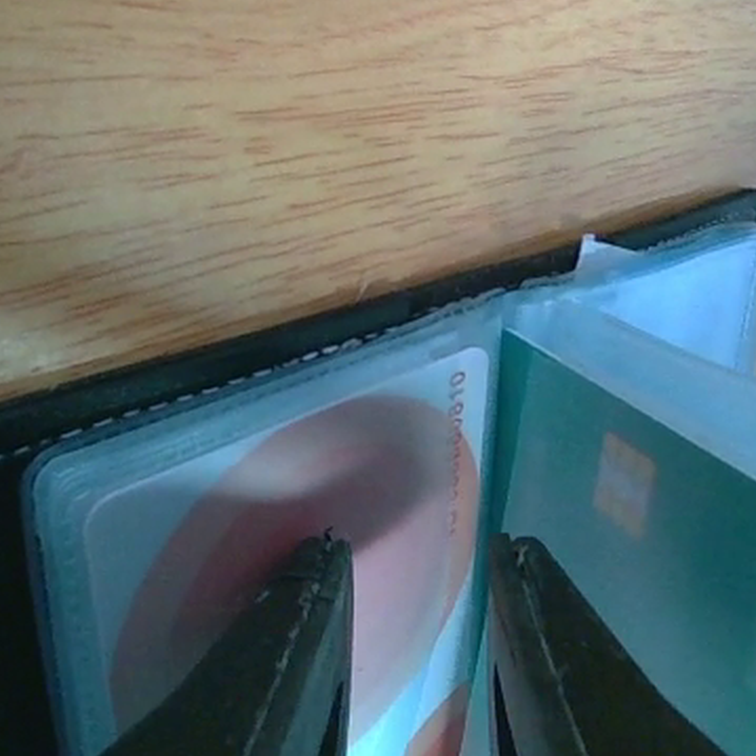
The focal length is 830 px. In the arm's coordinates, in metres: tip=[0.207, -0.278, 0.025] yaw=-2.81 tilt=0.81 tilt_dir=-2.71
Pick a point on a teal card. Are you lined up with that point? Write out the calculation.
Teal card: pixel (719, 580)
Spot straight below the gripper: (371, 549)
Offset right in the image ≈ 0.016 m
Offset up in the image ≈ 0.008 m (measured parallel to the ground, though from here the point appears below the landing spot)
Image right, in the arm's axes = (cos(yaw), sin(yaw)) = (cos(-2.81), sin(-2.81)) = (-0.946, -0.326)
Image up, in the arm's axes = (-sin(yaw), cos(yaw)) = (0.326, -0.946)
Move = offset right × image right + offset up × image up = 0.016 × (-0.946, -0.326) + 0.008 × (0.326, -0.946) = (-0.013, -0.013) m
Target = tip + move = (0.207, -0.278) + (-0.013, -0.013) = (0.194, -0.291) m
Length of the move = √((-0.013)² + (-0.013)²) = 0.018 m
Lined up (within 0.02 m)? 0.018 < 0.02, so yes
